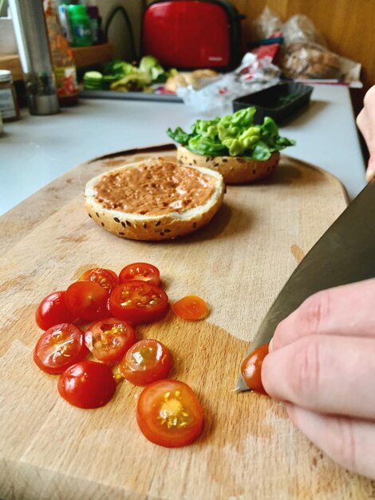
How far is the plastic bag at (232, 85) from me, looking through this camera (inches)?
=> 33.3 inches
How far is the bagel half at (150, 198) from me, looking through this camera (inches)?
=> 20.2 inches
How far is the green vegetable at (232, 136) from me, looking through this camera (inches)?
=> 23.0 inches
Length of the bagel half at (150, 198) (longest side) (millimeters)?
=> 104 millimeters
